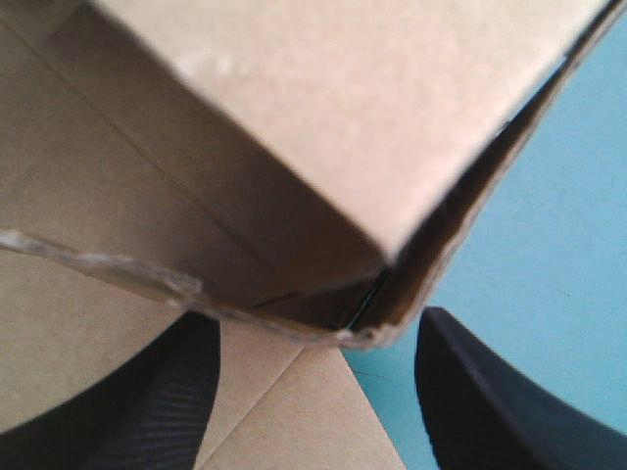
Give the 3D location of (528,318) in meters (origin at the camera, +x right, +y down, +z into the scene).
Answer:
(0.108, 0.053, 0.243)

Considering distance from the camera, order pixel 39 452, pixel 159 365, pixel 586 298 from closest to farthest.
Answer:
pixel 39 452 < pixel 159 365 < pixel 586 298

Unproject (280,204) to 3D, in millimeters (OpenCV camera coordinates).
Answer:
(-17, -4, 253)

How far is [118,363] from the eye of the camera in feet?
0.787

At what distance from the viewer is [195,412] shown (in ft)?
0.336

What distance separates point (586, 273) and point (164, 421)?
0.232 meters

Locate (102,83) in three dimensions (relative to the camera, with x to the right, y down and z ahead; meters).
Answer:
(-0.113, -0.069, 0.262)

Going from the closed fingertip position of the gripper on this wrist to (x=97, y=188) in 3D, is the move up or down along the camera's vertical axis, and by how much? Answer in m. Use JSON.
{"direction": "up", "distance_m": 0.045}

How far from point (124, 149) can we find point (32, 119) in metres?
0.053

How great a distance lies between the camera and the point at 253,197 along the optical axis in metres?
0.254

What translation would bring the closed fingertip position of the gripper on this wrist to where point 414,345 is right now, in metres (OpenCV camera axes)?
(0.049, 0.034, 0.118)

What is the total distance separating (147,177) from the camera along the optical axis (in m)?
0.258

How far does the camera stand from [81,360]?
24.1 centimetres

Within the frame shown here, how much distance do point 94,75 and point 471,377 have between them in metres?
0.250

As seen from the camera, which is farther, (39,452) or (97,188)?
(97,188)

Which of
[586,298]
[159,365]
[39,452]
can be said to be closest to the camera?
[39,452]

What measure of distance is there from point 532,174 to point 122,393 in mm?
239

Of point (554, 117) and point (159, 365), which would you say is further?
point (554, 117)

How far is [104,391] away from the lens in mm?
80

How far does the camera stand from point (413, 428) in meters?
0.232

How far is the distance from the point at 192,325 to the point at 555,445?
70mm

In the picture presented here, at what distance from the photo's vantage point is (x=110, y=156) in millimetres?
260

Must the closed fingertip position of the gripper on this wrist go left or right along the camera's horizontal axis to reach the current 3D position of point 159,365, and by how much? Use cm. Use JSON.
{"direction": "left", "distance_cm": 2.9}

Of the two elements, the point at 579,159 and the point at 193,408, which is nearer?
the point at 193,408

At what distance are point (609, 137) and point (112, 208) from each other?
0.267 metres

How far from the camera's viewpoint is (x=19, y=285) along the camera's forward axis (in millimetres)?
248

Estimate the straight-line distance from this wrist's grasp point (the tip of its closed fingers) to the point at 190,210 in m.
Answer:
0.150
